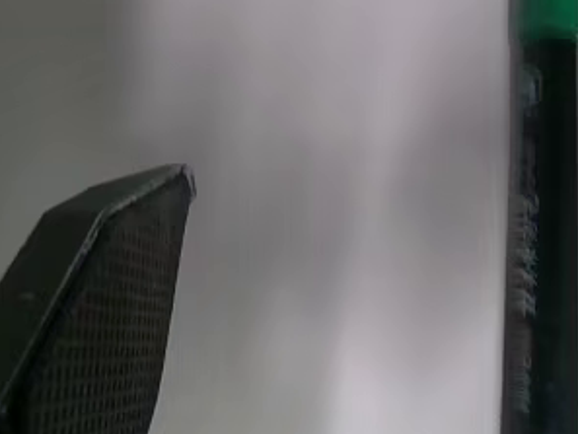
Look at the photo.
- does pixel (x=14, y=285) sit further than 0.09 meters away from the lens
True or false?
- False
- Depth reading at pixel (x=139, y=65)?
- About 0.138 meters
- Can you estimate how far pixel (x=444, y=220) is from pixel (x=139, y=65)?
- About 0.065 meters
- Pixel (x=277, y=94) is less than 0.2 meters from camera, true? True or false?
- True
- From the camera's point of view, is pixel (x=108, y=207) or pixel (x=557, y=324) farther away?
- Pixel (x=557, y=324)
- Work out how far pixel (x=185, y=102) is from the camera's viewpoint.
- About 0.139 meters
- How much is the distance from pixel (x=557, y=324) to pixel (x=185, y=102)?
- About 0.082 meters
